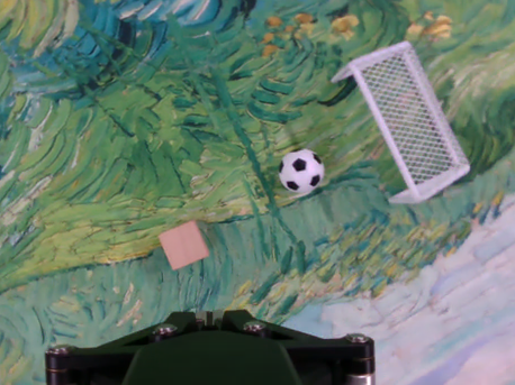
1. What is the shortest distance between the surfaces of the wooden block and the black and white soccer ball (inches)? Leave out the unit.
3
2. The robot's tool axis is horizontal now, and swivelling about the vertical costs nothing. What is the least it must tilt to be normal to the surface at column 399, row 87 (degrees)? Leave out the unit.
87
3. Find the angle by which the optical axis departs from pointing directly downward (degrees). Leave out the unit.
6
